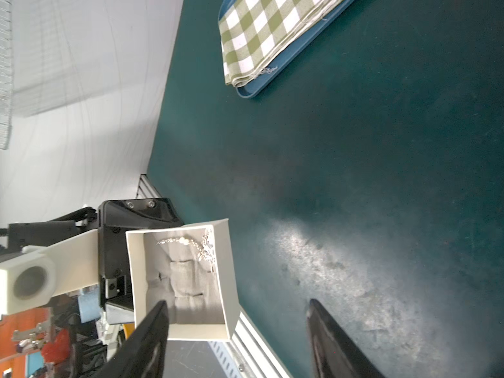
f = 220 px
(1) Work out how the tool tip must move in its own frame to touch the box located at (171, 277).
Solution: Left by 0.049 metres, down by 0.047 metres, forward by 0.063 metres.
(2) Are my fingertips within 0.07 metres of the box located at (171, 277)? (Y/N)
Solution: N.
